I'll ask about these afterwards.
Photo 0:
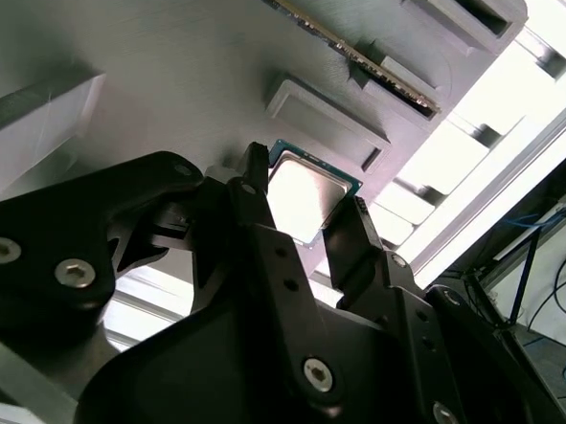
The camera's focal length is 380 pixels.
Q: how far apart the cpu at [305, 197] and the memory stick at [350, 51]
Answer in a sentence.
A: I'd say 0.056 m.
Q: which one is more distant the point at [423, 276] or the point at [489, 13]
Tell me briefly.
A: Probably the point at [423, 276].
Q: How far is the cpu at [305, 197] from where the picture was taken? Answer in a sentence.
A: Its depth is about 0.147 m.
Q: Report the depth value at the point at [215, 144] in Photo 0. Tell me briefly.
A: 0.181 m or so.
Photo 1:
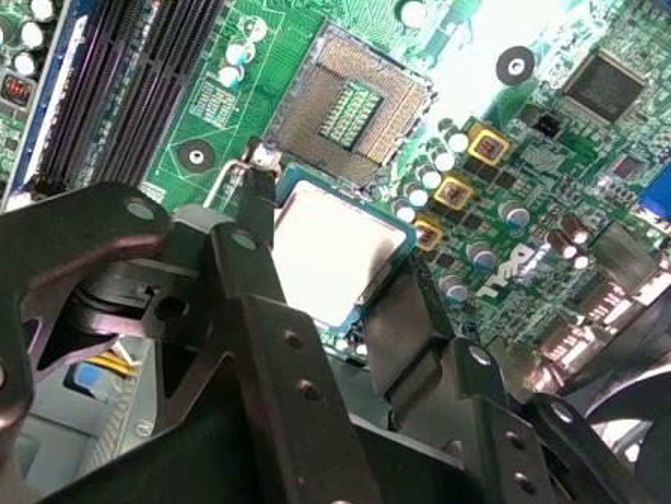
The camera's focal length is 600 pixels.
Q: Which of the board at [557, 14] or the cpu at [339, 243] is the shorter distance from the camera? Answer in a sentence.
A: The cpu is closest.
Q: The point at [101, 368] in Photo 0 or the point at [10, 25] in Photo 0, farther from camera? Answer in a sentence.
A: The more distant is the point at [10, 25] in Photo 0.
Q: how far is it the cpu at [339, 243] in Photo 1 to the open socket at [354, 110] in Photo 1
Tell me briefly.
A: Somewhere around 0.063 m.
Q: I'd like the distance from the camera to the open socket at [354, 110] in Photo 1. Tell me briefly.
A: 0.194 m.
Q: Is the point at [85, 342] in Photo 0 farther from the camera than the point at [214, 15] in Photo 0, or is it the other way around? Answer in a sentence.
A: The point at [214, 15] in Photo 0 sits farther back.
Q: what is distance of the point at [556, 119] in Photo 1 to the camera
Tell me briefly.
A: Maybe 0.195 m.
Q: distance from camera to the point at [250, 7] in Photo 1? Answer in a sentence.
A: It's roughly 0.178 m from the lens.
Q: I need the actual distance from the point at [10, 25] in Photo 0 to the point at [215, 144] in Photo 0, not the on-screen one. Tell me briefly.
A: Around 0.097 m, point to point.
